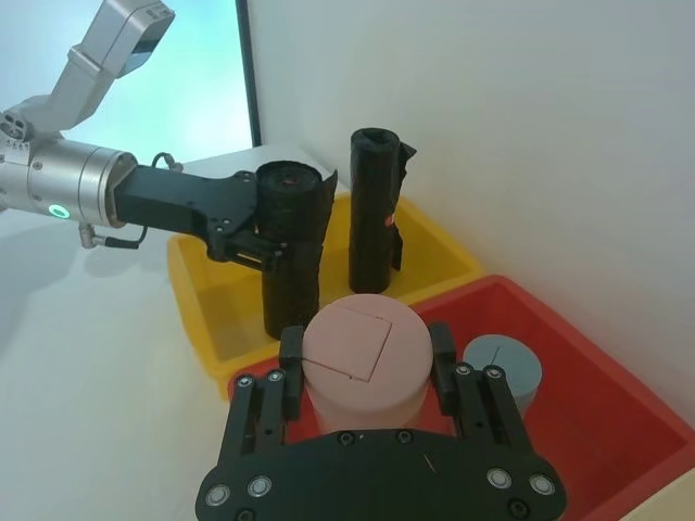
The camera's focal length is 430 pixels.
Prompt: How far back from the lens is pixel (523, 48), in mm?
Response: 316 mm.

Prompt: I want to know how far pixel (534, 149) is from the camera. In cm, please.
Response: 33.4 cm from the camera.

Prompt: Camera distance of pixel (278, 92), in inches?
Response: 30.7 in from the camera.

